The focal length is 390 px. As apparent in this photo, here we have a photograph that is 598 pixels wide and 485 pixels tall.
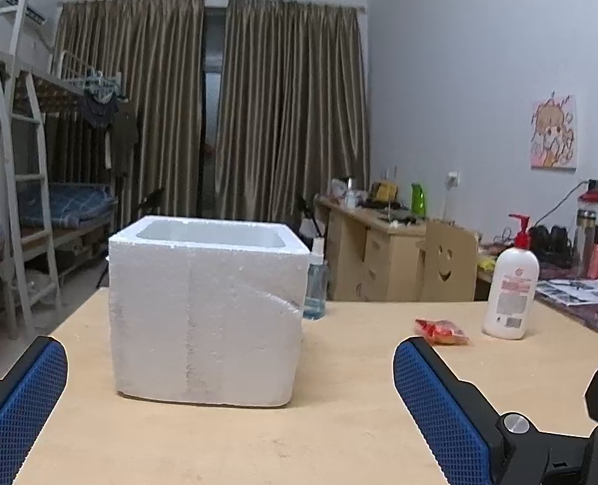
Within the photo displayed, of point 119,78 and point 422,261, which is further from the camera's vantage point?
point 119,78

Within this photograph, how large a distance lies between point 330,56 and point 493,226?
2603mm

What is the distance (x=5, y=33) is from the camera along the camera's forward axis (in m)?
2.281

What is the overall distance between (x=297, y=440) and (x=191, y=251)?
0.191m

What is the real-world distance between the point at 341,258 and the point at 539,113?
1659 millimetres

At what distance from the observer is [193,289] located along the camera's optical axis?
322 mm

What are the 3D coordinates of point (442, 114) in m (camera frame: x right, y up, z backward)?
(0.974, 0.818, -2.359)

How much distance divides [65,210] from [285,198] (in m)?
2.017

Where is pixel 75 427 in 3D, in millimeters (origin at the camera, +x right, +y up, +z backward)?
(-186, -166, -272)

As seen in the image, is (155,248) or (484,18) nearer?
(155,248)

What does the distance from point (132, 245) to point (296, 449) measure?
0.224m

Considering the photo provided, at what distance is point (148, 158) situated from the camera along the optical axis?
3.514 metres

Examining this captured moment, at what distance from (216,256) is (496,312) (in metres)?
0.478

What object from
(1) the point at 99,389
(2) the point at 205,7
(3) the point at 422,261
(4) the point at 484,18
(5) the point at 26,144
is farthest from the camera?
(2) the point at 205,7

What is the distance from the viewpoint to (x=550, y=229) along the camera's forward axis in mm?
1401

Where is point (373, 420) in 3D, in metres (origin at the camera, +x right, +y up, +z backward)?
(0.079, -0.174, -0.353)

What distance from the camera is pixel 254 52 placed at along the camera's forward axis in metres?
3.491

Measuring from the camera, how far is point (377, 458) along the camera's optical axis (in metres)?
0.296

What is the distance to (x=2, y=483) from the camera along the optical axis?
5.2cm

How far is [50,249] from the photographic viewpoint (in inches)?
70.79

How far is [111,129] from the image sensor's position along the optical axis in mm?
3007

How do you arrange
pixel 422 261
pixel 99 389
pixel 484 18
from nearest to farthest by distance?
pixel 99 389, pixel 422 261, pixel 484 18

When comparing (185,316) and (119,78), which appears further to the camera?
(119,78)
